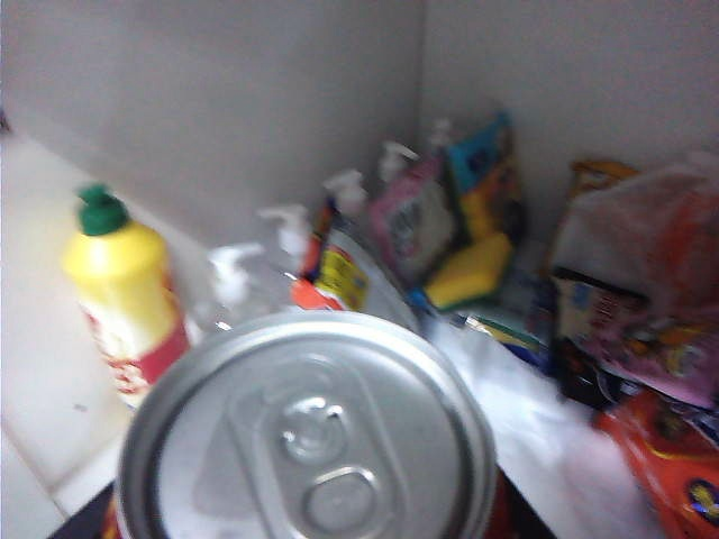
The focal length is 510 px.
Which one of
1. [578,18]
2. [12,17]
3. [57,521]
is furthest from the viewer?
[578,18]

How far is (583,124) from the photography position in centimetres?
60.3

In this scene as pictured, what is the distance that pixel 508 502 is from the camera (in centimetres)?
8.5

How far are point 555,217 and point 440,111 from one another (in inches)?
7.15

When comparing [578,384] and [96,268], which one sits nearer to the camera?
[96,268]

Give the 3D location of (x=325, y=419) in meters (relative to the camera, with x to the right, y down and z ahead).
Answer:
(-0.007, 0.026, 0.088)

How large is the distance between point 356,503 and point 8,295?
25.7 centimetres

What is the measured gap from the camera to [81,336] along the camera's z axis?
0.30m

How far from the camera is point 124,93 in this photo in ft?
0.89

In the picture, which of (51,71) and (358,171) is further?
(358,171)

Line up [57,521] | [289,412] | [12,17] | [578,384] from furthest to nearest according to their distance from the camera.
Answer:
1. [578,384]
2. [57,521]
3. [12,17]
4. [289,412]

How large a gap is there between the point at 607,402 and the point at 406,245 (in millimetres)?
223

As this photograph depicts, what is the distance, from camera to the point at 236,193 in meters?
0.36

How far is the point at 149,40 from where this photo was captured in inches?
10.89

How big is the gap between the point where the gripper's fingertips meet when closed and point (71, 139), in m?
0.24

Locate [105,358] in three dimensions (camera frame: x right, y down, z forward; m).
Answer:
(-0.162, 0.056, 0.319)

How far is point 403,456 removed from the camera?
0.282 feet

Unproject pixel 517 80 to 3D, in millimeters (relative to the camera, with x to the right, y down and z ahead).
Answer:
(189, -234, 640)

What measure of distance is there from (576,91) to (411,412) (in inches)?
23.62

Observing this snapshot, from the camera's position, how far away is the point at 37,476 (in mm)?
316

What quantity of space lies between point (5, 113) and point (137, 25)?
8.2cm

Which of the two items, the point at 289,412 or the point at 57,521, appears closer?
the point at 289,412

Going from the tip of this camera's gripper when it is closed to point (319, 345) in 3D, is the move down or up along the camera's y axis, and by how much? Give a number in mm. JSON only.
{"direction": "up", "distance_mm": 23}

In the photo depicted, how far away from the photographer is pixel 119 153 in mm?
281

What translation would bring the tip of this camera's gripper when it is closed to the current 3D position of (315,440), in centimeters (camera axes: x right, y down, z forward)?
(0.0, -0.8, -1.0)

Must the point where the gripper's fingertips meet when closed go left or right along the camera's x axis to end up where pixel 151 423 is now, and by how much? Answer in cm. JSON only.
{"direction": "left", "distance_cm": 2.5}

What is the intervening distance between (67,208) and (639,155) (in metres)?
0.57
